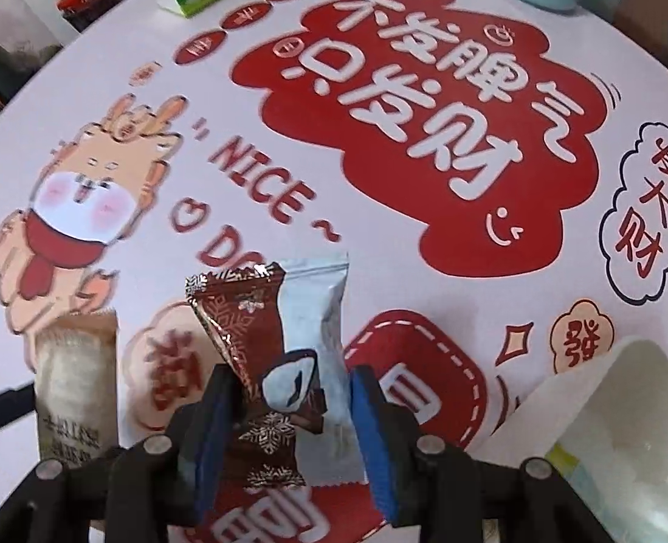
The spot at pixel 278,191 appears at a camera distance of 25.4 centimetres.
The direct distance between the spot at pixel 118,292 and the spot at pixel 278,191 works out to 14.0 centimetres.
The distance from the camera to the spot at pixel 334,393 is 10.8 centimetres.
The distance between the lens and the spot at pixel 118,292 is 24.3 centimetres.
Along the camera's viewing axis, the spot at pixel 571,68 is 27.1 centimetres out.
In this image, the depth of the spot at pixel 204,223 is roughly 25.2 centimetres.
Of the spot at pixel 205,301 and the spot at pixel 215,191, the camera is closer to the spot at pixel 205,301.
